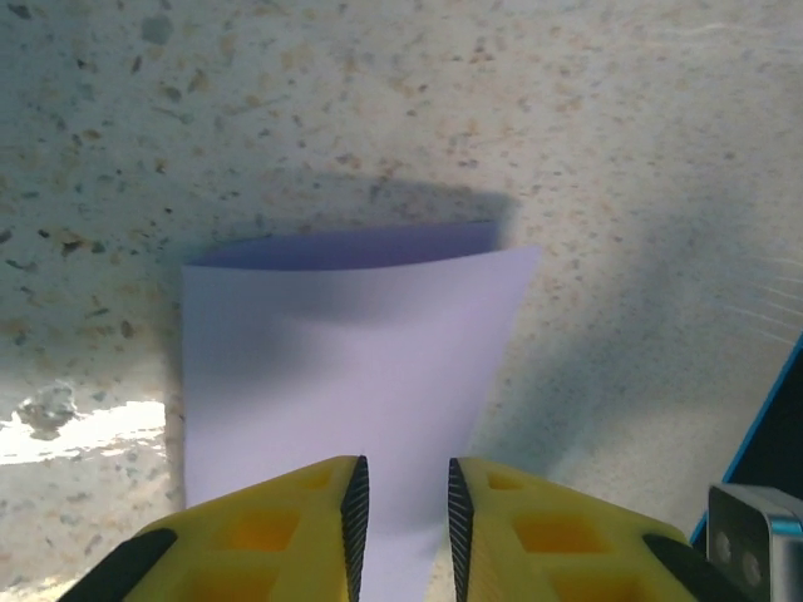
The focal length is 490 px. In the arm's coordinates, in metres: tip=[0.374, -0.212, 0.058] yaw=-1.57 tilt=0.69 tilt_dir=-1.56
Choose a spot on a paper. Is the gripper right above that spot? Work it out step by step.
Paper: pixel (339, 344)
Spot straight below the gripper: (296, 373)
Offset right in the image ≈ 0.013 m
Offset up in the image ≈ 0.004 m
Image right, in the arm's axes = (cos(yaw), sin(yaw)) = (cos(-1.57), sin(-1.57)) = (0.001, -1.000)
Image up, in the arm's axes = (-sin(yaw), cos(yaw)) = (1.000, 0.001)
Move = offset right × image right + offset up × image up = 0.013 × (0.001, -1.000) + 0.004 × (1.000, 0.001) = (0.004, -0.013) m
New position = tip + move = (0.374, -0.212) + (0.004, -0.013) = (0.378, -0.225) m
Distance to move = √(0.004² + (-0.013)²) = 0.014 m
Lined up (within 0.02 m)? 0.014 < 0.02, so yes
